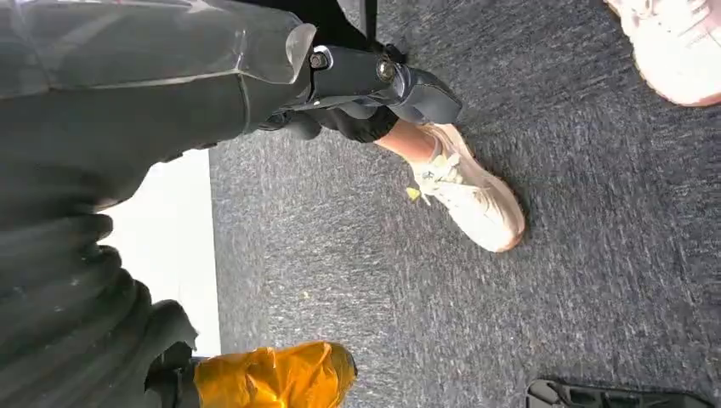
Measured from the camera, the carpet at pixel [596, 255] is 0.454 m away.
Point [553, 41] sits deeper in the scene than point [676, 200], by 0.097 m.
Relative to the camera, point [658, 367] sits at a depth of 0.408 m.
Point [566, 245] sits 0.478 m from the camera.
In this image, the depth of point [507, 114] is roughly 0.541 m.
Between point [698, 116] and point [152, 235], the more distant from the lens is point [152, 235].
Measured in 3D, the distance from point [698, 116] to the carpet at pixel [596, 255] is 0.184 m.
